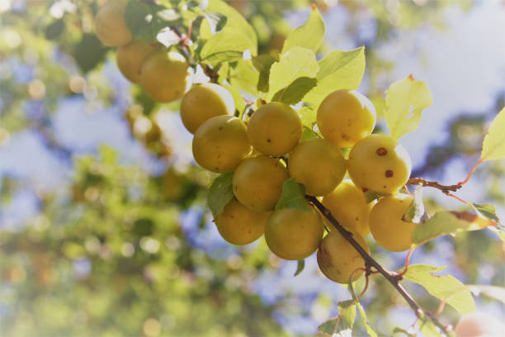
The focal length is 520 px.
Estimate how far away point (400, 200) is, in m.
0.23
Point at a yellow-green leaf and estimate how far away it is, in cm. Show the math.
Pixel: (441, 287)
Endpoints: (408, 267), (474, 306)
Size in pixels = √((474 - 408)² + (306 - 267)²) = 77 px
Real size ≈ 3.4 cm
Distance from the camera = focal length × real size / size in pixels = 520 × 3.4 / 77 = 23.0 cm
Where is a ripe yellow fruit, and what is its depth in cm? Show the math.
Pixel: (379, 164)
Endpoints: (349, 154), (409, 174)
Size in pixels = √((409 - 349)² + (174 - 154)²) = 63 px
Real size ≈ 2.8 cm
Distance from the camera = focal length × real size / size in pixels = 520 × 2.8 / 63 = 23.1 cm
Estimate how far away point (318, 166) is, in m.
0.23
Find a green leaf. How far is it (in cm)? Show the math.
Pixel: (447, 225)
Endpoints: (412, 233), (492, 223)
Size in pixels = √((492 - 412)² + (233 - 223)²) = 81 px
Real size ≈ 3.2 cm
Distance from the camera = focal length × real size / size in pixels = 520 × 3.2 / 81 = 20.5 cm
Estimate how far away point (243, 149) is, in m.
0.26
